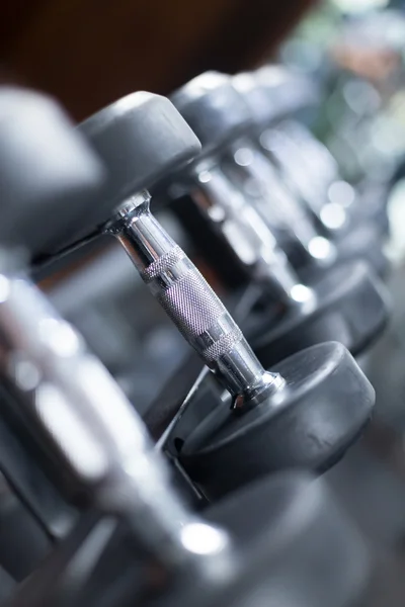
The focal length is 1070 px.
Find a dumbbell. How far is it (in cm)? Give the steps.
Pixel: (208, 323)
Edges: (98, 113), (317, 468)
Size in pixels = sqrt((317 - 98)^2 + (468 - 113)^2) = 417 px
True size: about 24.4 cm
Distance = focal length * true size / size in pixels = 1070 * 24.4 / 417 = 62.6 cm
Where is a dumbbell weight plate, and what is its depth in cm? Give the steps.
Pixel: (284, 423)
Edges: (190, 475), (365, 376)
Size in pixels = sqrt((365 - 190)^2 + (475 - 376)^2) = 201 px
True size: about 11.6 cm
Distance = focal length * true size / size in pixels = 1070 * 11.6 / 201 = 61.8 cm
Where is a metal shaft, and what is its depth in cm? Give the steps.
Pixel: (191, 302)
Edges: (123, 205), (260, 400)
Size in pixels = sqrt((260 - 123)^2 + (400 - 205)^2) = 238 px
True size: about 14.3 cm
Distance = focal length * true size / size in pixels = 1070 * 14.3 / 238 = 64.3 cm
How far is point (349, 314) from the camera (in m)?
0.800
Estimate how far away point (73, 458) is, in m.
0.546
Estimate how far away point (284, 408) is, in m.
0.617
